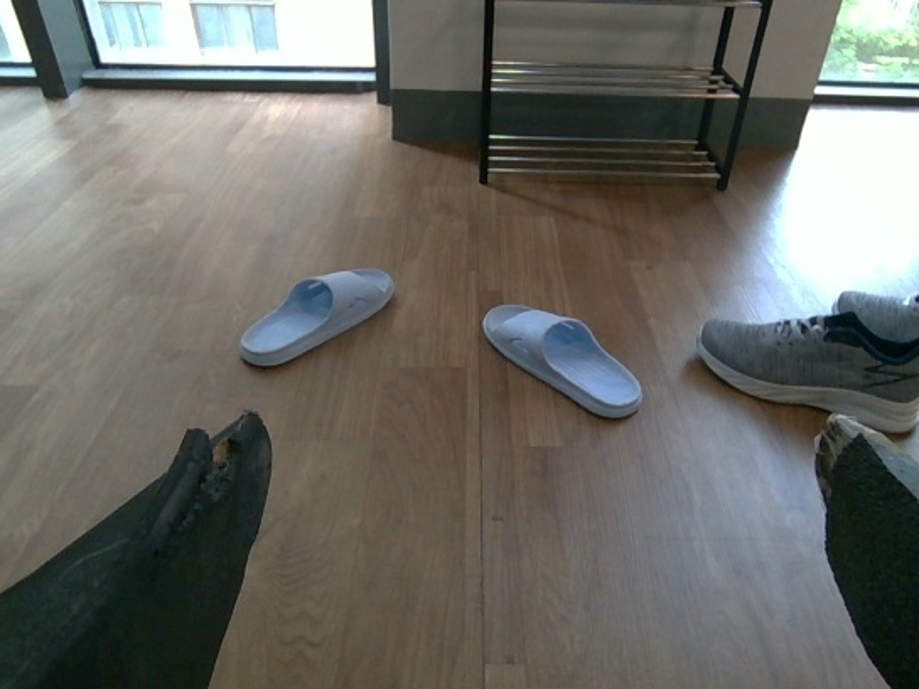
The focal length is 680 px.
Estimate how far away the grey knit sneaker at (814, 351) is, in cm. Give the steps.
Physical span ≈ 10.9 cm
Edges: (801, 403), (824, 317)
Apparent span = √((824 − 801)² + (403 − 317)²) = 89 px
Distance from the camera = focal length × physical span / apparent span = 680 × 10.9 / 89 = 83.3 cm
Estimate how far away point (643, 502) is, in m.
0.703
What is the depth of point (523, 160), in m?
1.487
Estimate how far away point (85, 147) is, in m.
1.539
